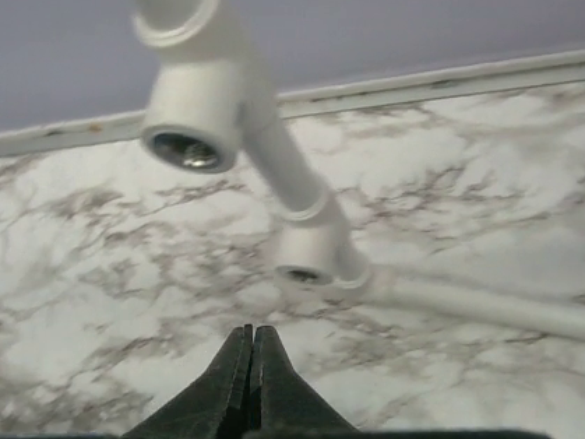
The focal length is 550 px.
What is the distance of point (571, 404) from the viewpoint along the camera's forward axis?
0.392 meters

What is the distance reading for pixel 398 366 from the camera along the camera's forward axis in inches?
17.23

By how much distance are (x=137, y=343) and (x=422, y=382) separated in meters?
0.267

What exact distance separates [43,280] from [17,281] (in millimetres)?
36

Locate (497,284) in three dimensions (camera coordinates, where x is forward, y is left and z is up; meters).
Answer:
(0.443, -0.166, -0.053)

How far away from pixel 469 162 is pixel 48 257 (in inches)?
17.57

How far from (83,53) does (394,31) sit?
0.314 meters

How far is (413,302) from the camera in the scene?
1.451 ft

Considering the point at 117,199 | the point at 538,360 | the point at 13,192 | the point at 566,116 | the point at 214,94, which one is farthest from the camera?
the point at 13,192

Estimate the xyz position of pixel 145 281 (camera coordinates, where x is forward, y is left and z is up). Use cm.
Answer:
(54.1, 14.7, -6.3)

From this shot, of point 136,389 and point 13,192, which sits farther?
point 13,192

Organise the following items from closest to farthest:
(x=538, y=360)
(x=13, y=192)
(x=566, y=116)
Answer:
(x=538, y=360) → (x=566, y=116) → (x=13, y=192)

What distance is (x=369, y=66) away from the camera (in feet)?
1.870

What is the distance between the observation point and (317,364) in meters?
0.457

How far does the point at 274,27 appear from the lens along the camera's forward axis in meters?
0.528

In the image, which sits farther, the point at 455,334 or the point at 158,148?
the point at 455,334

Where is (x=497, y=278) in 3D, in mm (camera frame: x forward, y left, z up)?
(445, -167, -49)

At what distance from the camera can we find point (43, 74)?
60.7 centimetres

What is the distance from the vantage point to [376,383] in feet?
1.433

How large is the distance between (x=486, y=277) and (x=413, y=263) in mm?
60

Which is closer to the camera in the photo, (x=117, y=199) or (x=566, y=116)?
(x=566, y=116)

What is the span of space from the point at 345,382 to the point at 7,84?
501 mm

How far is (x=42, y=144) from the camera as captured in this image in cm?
67.6
